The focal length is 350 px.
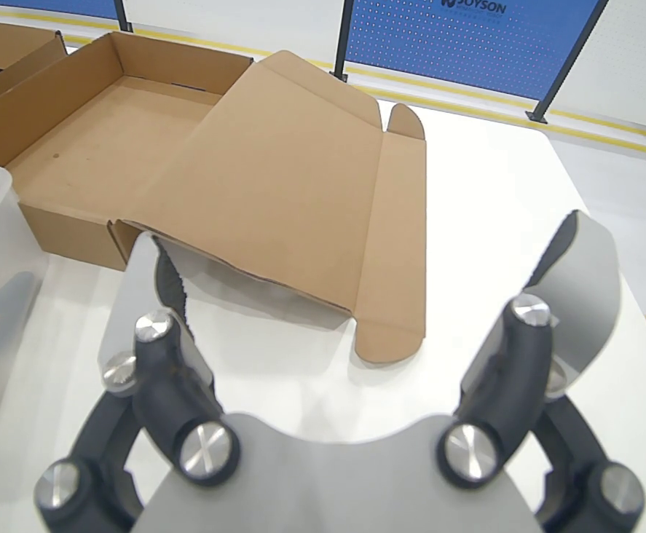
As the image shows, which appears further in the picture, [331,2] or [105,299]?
[331,2]

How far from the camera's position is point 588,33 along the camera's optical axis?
1790mm

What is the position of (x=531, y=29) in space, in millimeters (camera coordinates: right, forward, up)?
(1276, 1847, 1437)

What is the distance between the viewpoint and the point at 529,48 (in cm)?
194.1

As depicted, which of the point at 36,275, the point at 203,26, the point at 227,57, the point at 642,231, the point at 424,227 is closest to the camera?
the point at 36,275

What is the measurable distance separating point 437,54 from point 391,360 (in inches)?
95.56

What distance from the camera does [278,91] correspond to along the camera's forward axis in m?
0.429

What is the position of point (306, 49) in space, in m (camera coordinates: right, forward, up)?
(-0.114, 2.198, 1.467)

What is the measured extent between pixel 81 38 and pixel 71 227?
271.1 centimetres

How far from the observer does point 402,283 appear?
1.118 ft

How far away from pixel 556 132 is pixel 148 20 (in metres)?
2.851

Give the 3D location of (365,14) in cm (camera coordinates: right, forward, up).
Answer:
(26.4, 195.9, 156.4)

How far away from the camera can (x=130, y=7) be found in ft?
6.905

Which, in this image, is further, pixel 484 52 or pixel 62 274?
pixel 484 52

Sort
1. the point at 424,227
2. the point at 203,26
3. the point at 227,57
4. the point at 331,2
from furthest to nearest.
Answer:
1. the point at 203,26
2. the point at 331,2
3. the point at 227,57
4. the point at 424,227

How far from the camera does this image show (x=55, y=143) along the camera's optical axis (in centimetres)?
40.1

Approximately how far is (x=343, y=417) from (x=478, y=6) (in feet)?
7.983

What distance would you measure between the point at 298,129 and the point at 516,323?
381mm

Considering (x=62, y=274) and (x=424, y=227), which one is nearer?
(x=62, y=274)

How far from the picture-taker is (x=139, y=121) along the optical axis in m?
0.442

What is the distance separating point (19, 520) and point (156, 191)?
0.756 ft

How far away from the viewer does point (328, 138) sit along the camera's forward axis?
42.3 cm

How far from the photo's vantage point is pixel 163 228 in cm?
27.7
